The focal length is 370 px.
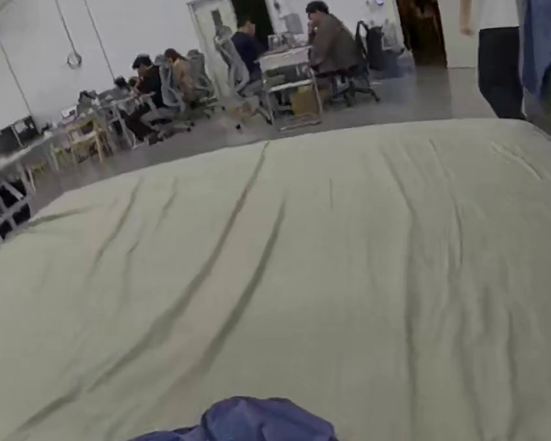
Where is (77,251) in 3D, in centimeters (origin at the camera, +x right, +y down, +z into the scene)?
(-51.5, 6.1, 88.2)

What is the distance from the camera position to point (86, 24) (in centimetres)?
656.0

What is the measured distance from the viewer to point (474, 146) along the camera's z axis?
94.6 centimetres

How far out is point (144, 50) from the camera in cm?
681.3

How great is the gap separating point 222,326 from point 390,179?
0.52 meters

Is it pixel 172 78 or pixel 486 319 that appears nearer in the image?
pixel 486 319

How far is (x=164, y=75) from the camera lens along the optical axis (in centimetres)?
466.1

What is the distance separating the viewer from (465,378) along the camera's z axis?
338mm

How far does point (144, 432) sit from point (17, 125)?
30.245ft

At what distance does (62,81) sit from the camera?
23.530 ft

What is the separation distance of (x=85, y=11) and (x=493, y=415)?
341.57 inches

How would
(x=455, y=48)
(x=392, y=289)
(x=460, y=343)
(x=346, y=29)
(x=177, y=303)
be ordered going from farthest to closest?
(x=455, y=48)
(x=346, y=29)
(x=177, y=303)
(x=392, y=289)
(x=460, y=343)

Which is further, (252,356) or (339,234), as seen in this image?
(339,234)

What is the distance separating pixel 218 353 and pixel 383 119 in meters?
3.40

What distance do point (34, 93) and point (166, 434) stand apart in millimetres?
9447

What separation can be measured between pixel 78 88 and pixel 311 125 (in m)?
6.17

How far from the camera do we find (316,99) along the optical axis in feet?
12.19

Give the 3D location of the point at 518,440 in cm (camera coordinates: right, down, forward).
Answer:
(23.7, 18.8, 25.9)

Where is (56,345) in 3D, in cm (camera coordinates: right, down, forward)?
(-38.0, 19.9, 54.0)

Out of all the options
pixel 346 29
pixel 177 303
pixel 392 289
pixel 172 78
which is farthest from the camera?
pixel 172 78

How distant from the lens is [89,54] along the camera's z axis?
22.563ft

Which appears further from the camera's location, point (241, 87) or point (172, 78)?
point (172, 78)

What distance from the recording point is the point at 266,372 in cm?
40.6
